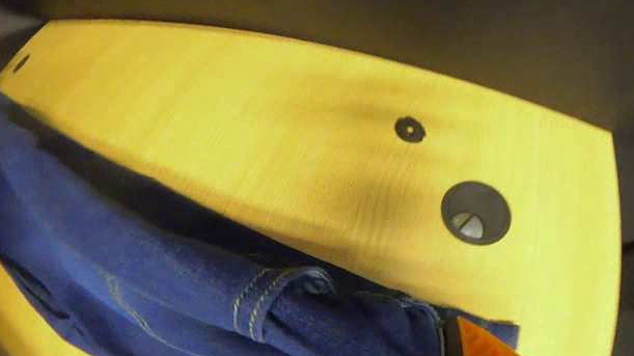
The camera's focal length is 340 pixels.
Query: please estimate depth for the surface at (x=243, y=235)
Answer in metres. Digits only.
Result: 0.259
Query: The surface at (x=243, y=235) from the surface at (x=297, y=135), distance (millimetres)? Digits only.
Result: 115
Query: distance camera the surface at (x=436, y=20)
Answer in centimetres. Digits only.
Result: 24.1
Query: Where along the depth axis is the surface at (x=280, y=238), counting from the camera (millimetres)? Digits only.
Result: 264
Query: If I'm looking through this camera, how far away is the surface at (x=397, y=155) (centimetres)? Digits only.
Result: 29.6
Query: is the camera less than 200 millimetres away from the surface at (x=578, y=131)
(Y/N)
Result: N
